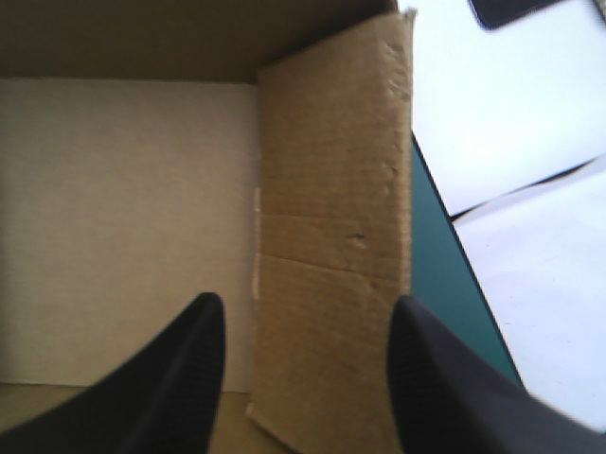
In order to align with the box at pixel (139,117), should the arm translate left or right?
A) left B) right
A
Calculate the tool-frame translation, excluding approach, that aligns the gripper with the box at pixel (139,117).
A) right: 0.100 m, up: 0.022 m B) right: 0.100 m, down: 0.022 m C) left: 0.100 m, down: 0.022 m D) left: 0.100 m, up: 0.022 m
D
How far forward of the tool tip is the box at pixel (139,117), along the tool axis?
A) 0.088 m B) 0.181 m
B
